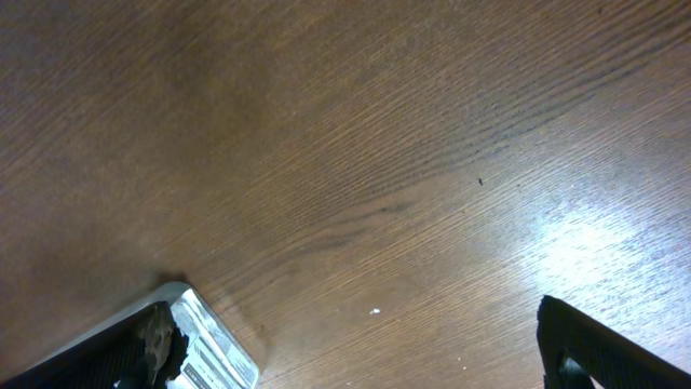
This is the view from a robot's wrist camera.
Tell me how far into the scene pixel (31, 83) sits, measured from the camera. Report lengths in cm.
24.7
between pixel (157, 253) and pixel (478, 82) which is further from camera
pixel (157, 253)
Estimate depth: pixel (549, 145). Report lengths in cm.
23.1
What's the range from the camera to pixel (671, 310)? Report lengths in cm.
25.6
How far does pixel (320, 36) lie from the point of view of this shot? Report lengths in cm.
22.5
